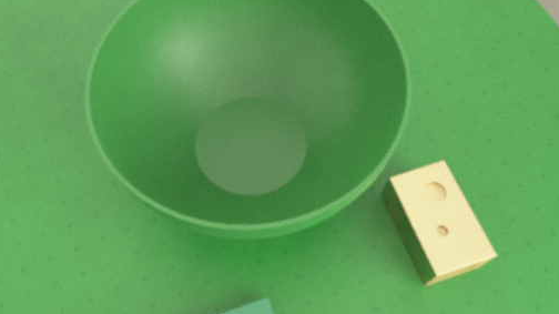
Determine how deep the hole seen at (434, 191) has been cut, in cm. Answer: 0.3
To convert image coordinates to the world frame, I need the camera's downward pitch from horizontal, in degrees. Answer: 63
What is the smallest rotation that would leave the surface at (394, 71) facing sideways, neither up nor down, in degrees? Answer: 8
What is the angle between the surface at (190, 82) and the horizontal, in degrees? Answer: 43
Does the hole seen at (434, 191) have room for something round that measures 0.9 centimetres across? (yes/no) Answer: Yes.
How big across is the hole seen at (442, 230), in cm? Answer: 0.7
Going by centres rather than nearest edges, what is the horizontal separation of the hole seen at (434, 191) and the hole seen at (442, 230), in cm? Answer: 2.4
